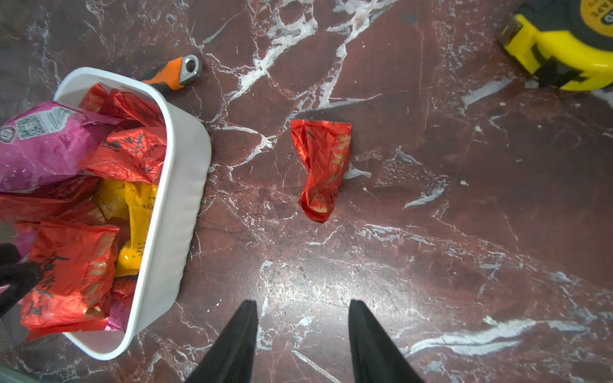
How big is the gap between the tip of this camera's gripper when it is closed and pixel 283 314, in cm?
14.0

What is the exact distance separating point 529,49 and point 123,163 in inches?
12.62

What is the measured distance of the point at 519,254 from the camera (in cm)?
16.0

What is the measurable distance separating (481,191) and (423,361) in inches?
5.46

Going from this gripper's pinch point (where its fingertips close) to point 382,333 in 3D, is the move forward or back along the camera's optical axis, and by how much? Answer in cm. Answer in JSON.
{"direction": "back", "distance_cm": 2.2}

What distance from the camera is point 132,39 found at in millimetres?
273

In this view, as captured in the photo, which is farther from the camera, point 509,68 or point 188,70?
point 188,70

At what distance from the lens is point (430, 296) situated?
0.583 ft

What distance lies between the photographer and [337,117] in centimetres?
19.8

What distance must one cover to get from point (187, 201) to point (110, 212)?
0.10 meters

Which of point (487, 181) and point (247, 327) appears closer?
point (247, 327)

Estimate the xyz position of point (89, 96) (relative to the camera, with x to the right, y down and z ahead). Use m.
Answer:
(-0.218, -0.088, 0.221)

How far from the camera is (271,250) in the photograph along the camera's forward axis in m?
0.22

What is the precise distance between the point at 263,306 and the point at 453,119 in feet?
0.78

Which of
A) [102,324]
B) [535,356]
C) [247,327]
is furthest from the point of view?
[102,324]

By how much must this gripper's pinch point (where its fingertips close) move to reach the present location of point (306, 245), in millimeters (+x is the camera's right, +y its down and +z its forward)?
(5, 1, 113)

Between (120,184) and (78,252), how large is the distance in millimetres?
70

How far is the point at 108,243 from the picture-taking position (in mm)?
196

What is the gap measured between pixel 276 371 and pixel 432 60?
0.30 meters

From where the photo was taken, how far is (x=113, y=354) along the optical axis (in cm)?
19.6

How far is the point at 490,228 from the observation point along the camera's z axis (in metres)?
0.17

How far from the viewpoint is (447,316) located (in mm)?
174

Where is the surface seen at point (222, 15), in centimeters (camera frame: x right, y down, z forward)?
(-8.6, -17.6, 23.4)

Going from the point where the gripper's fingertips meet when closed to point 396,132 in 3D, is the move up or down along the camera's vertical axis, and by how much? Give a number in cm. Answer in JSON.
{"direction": "up", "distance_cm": 9.5}

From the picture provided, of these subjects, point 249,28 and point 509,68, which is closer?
point 509,68

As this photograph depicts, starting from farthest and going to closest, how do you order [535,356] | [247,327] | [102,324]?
1. [102,324]
2. [535,356]
3. [247,327]

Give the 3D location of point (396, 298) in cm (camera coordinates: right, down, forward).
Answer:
(8.3, 8.9, 18.5)
